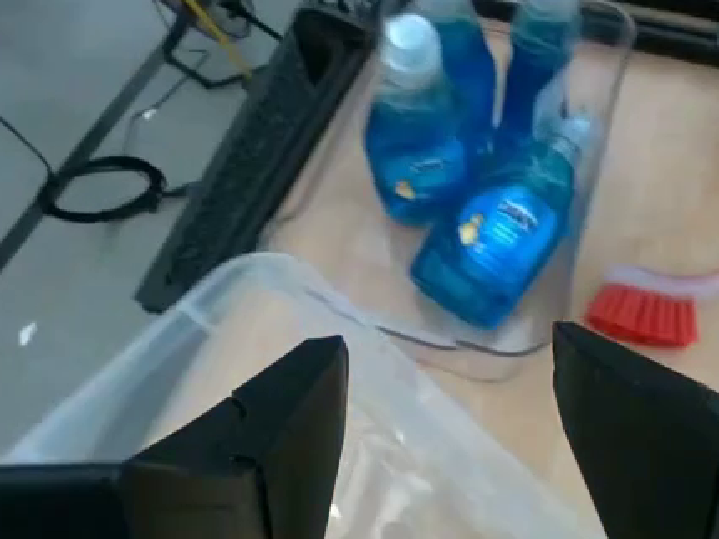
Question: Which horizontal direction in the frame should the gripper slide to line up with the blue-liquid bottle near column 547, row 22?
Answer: right

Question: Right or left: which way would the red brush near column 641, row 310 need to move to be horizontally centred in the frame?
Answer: left

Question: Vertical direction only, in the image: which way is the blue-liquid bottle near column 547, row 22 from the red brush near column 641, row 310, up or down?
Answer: up

